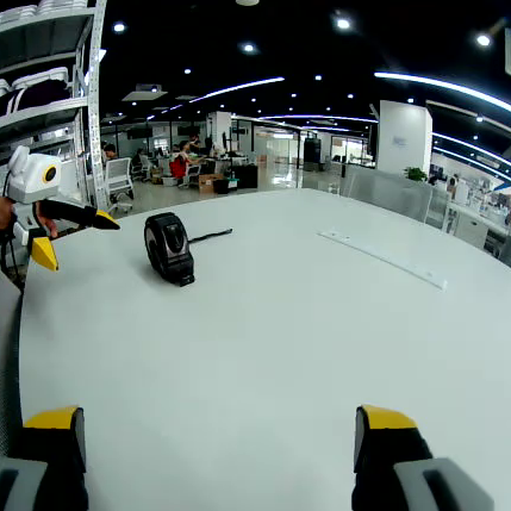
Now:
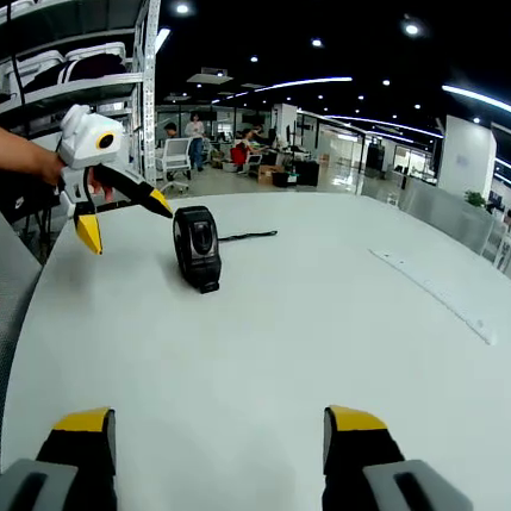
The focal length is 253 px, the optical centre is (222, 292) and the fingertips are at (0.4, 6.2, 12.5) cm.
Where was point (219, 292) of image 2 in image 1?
[195, 285]
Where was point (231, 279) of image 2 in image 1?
[202, 274]
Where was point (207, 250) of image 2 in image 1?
[180, 249]
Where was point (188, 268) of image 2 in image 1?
[165, 266]
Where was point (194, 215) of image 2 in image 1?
[165, 220]
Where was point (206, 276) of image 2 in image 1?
[182, 272]
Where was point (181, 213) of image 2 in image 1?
[153, 220]
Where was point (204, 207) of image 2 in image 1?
[171, 213]
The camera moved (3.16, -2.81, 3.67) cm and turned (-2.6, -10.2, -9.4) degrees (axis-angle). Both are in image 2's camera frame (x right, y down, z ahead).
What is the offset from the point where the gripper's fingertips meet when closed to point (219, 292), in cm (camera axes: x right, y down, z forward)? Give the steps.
Match in image 1: (195, 285)
Lens distortion: small
With the camera's turn undone = (195, 285) rotated by (2.6, 10.2, 9.4) degrees = (242, 273)
Shift in x = 242 − 219 = 23 px
Pixels from centre = 242 − 222 = 20 px
Depth = (focal length × move right − pixels from centre × move ahead) / shift = (253 × 3.16 − 20 × 3.67) / 23 = (799.48 − 73.4) / 23 = 726.08 / 23 = 31.6 cm
Right of the camera = (x − centre x) × depth / focal length = (219 − 222) × 31.6 / 253 = -0.4 cm
Down from the camera = (y − centre y) × depth / focal length = (292 − 292) × 31.6 / 253 = 0.0 cm
Offset = (right, down, depth) − fingertips = (-0.4, 0.0, 31.6) − (0.4, 6.2, 12.5) = (-0.8, -6.2, 19.1) cm
Would the fingertips close on that exact spot? no
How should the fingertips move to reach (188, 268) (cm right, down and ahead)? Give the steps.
Match in image 1: (165, 266)
Lens distortion: small
With the camera's turn undone = (165, 266) rotated by (2.6, 10.2, 9.4) degrees = (216, 250)
Shift in x = 216 − 188 = 28 px
Pixels from centre = 216 − 222 = -6 px
Depth = (focal length × move right − pixels from centre × move ahead) / shift = (253 × 3.16 − (-6) × 3.67) / 28 = (799.48 − (-22.02)) / 28 = 821.5 / 28 = 29.3 cm
Right of the camera = (x − centre x) × depth / focal length = (188 − 222) × 29.3 / 253 = -3.9 cm
Down from the camera = (y − centre y) × depth / focal length = (268 − 292) × 29.3 / 253 = -2.8 cm
Offset = (right, down, depth) − fingertips = (-3.9, -2.8, 29.3) − (0.4, 6.2, 12.5) = (-4.3, -9.0, 16.8) cm
Would the fingertips close on that exact spot? no
